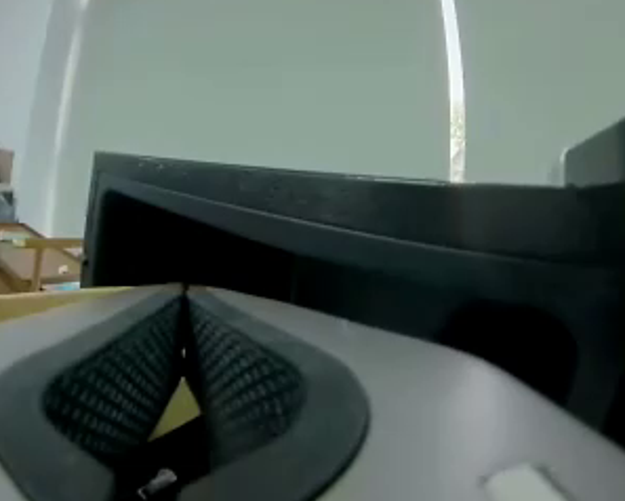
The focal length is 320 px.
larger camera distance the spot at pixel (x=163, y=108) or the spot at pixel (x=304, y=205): The spot at pixel (x=163, y=108)
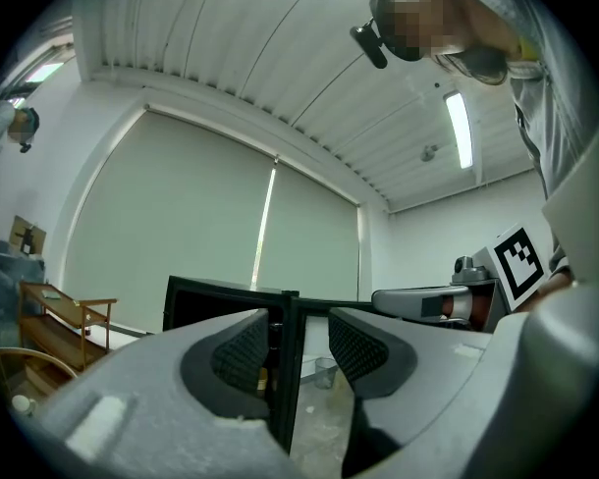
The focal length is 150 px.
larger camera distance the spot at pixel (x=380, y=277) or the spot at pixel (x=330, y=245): The spot at pixel (x=380, y=277)
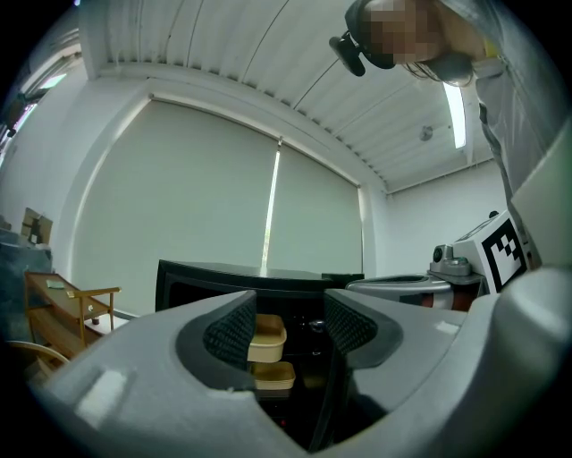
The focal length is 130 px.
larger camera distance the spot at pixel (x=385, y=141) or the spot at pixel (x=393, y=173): The spot at pixel (x=393, y=173)
